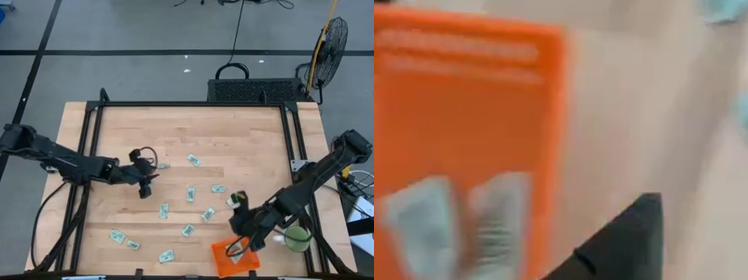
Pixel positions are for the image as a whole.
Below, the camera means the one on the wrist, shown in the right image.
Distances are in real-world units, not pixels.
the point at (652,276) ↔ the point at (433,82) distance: 0.197 metres
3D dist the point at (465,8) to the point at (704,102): 0.134 metres
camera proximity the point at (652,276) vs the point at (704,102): the point at (652,276)
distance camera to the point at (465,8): 0.269 metres
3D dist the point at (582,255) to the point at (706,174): 0.179 metres
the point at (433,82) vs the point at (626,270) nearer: the point at (626,270)
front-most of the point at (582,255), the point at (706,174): the point at (582,255)
